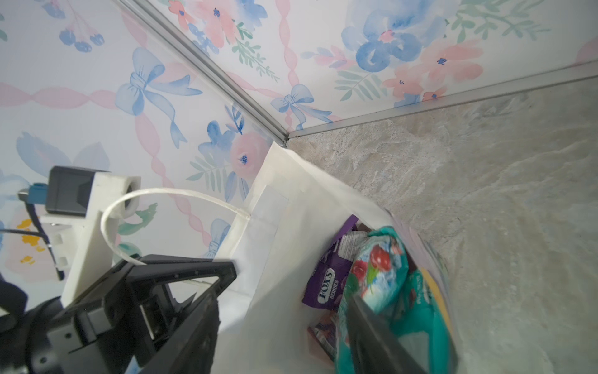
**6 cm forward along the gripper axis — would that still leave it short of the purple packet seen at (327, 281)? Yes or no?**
Yes

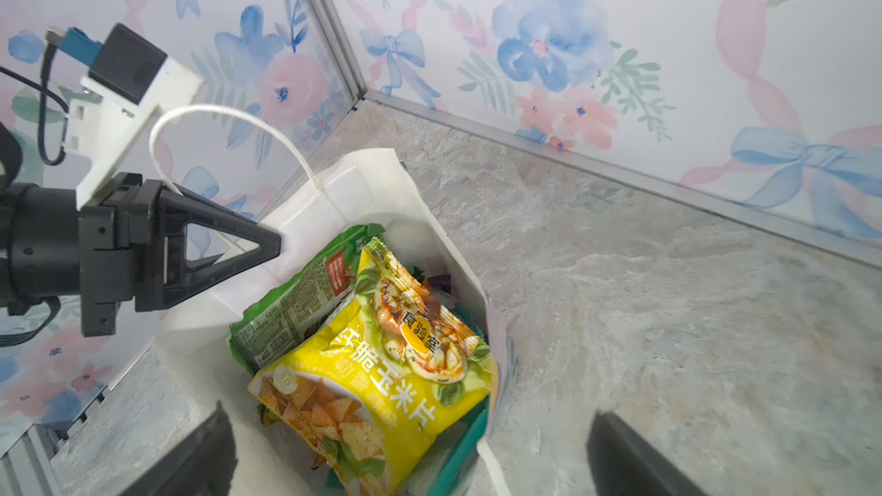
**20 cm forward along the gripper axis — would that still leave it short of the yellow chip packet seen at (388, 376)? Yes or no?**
No

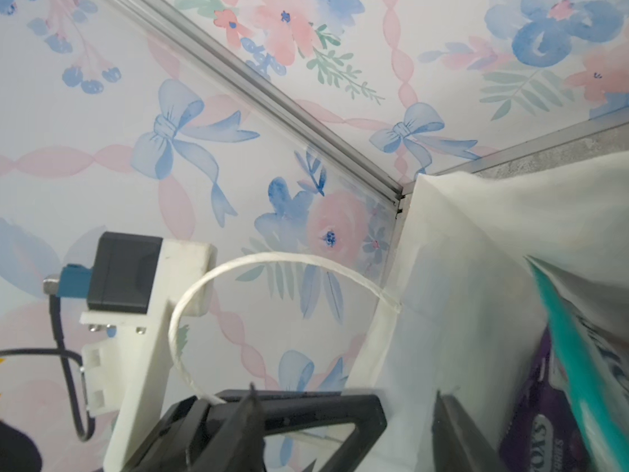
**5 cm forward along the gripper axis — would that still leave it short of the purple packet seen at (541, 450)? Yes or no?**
Yes

